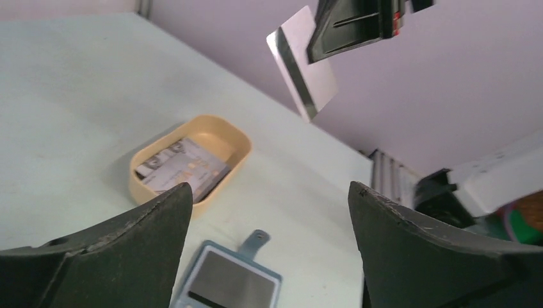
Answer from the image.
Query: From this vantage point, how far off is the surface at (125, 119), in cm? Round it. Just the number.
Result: 42
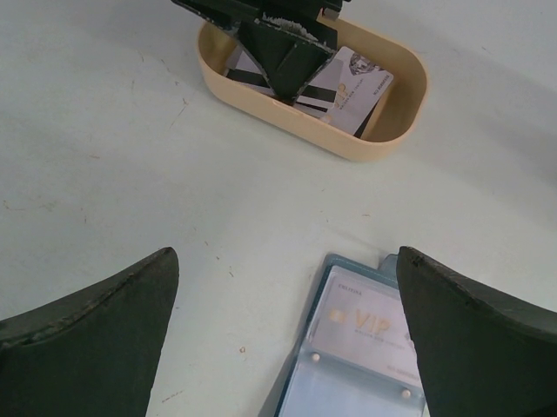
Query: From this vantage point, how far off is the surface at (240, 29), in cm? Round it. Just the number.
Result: 23
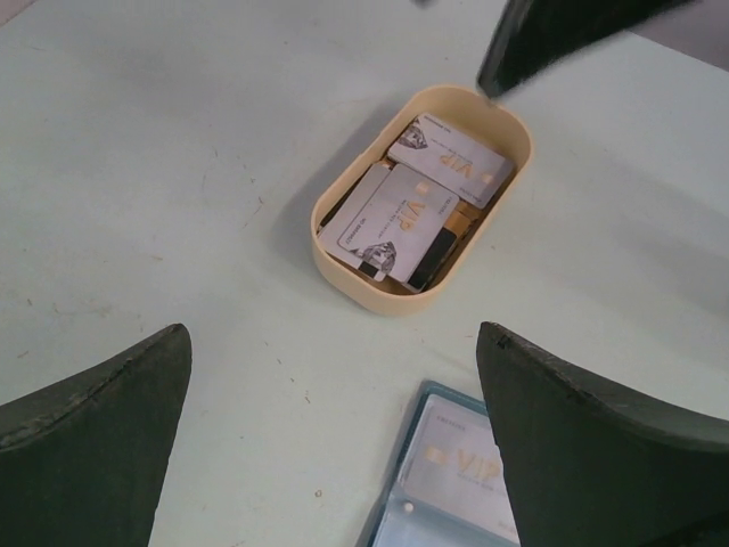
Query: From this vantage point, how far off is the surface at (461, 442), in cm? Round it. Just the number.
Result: 30
